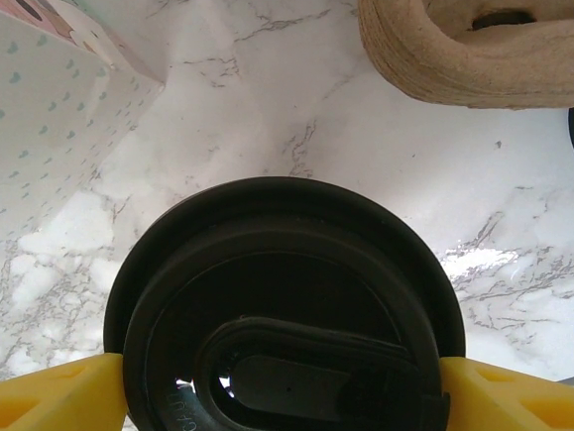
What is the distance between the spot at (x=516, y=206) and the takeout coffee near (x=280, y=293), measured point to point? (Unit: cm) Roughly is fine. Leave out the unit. 16
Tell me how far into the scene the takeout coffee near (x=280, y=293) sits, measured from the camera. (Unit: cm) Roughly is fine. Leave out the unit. 9
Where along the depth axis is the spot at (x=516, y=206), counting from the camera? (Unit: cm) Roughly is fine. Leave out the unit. 19
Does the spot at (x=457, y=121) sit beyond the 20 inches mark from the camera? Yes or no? No.
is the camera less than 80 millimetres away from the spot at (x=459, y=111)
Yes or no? No.
